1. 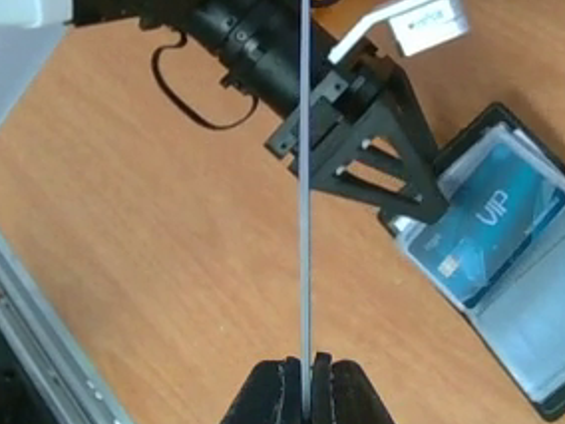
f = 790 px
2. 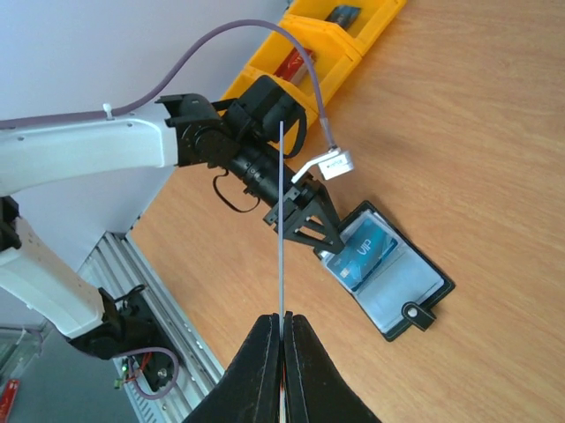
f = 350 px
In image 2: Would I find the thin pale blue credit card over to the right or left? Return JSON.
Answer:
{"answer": "right"}
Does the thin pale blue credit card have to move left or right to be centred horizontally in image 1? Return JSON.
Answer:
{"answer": "left"}
